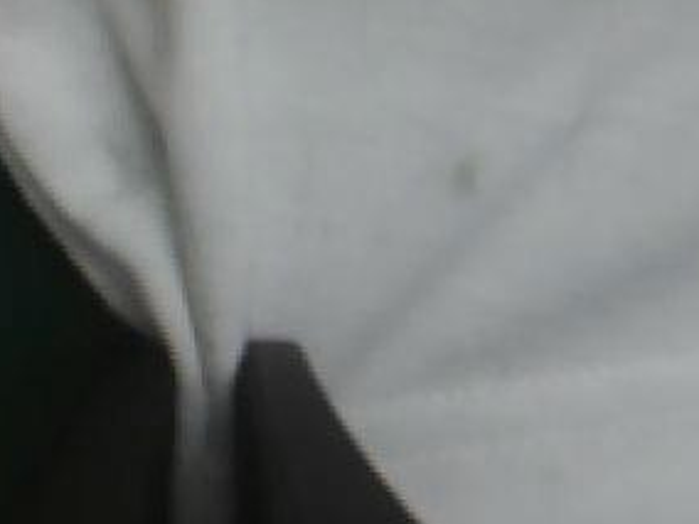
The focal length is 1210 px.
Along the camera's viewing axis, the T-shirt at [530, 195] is 0.130 meters out.
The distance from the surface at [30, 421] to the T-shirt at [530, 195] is 0.056 meters.
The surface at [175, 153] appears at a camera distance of 0.112 meters.
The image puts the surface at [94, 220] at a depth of 0.110 meters.
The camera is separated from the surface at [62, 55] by 0.108 meters.
